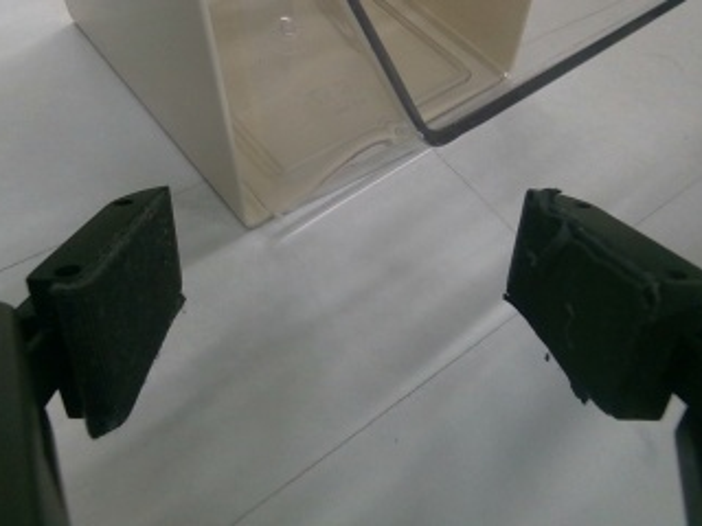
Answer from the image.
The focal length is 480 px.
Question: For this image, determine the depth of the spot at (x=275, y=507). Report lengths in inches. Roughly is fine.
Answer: Approximately 4 inches.

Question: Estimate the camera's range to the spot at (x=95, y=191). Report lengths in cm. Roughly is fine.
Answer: Approximately 15 centimeters.

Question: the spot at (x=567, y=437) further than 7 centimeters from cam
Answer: Yes.

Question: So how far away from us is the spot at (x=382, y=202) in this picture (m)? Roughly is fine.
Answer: Approximately 0.16 meters.

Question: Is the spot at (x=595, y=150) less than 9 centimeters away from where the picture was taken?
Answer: No.

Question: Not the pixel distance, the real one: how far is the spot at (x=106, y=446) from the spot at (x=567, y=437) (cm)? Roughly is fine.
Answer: Approximately 12 centimeters.

